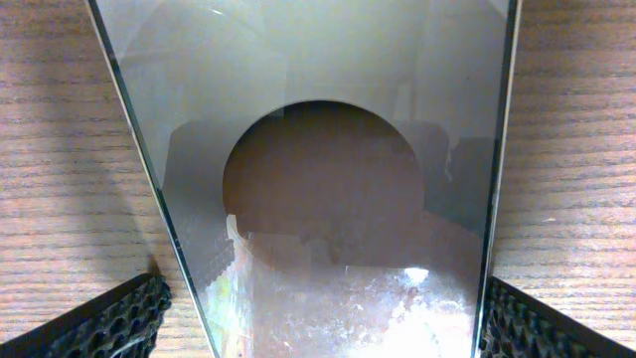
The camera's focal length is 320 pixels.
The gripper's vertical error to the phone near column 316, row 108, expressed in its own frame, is 0.054 m up.
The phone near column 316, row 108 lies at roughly 0.072 m from the camera.
